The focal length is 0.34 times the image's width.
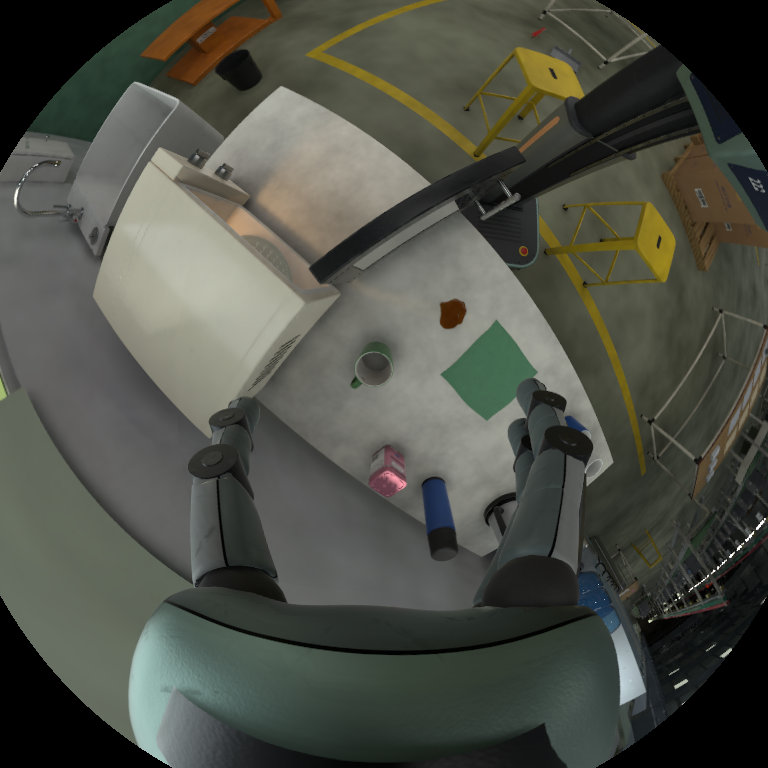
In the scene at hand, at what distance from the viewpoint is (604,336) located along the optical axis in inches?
52.78

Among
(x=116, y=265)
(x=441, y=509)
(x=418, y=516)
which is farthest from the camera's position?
(x=418, y=516)

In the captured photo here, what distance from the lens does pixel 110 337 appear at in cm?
43.7

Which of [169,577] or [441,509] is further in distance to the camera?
[441,509]

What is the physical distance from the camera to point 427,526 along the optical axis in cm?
61.2

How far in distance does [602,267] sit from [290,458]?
2.00 meters

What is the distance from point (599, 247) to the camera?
2.573 ft

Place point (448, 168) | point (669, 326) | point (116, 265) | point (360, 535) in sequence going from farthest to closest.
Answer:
point (669, 326)
point (448, 168)
point (360, 535)
point (116, 265)

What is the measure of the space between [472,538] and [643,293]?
2.04 metres

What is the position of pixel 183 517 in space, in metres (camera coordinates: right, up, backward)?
(-0.406, -0.270, -0.378)

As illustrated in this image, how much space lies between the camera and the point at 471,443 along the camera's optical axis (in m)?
0.72

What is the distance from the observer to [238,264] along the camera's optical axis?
0.991ft

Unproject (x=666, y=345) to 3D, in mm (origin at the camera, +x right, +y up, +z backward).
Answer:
(2425, 330, -1311)

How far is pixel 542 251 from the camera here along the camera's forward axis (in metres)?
1.19

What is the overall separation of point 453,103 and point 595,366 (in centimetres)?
191.8

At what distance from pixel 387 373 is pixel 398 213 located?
1.168 ft

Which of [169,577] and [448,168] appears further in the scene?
[448,168]

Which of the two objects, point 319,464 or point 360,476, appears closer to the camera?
point 360,476

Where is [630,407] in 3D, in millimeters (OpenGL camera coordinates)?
(2080, -198, -1535)

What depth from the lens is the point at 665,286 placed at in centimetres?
113.3

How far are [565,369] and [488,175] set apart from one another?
576mm

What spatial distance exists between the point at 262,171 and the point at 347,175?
0.727ft

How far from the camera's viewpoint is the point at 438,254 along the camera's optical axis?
1.750 ft
